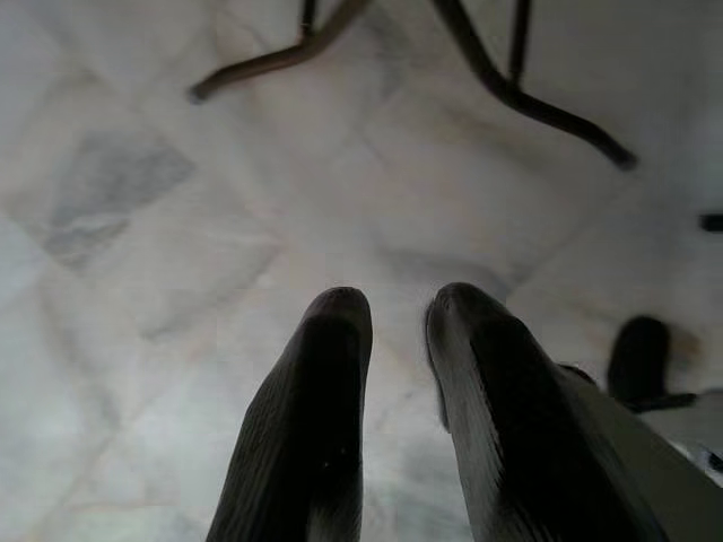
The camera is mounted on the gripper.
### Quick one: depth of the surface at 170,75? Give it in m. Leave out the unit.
0.774

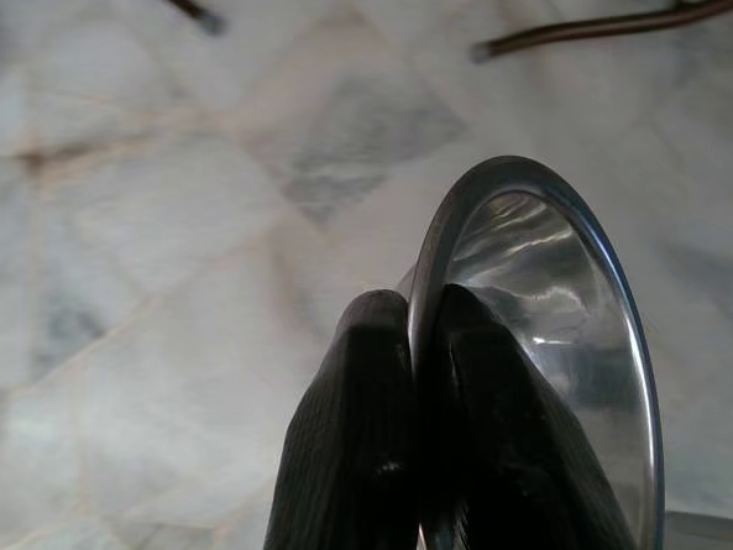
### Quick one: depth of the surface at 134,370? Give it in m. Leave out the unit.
0.672

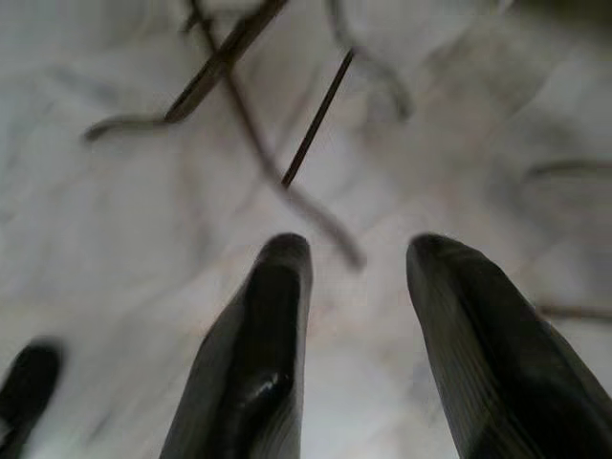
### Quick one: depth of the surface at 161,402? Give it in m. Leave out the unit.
0.615

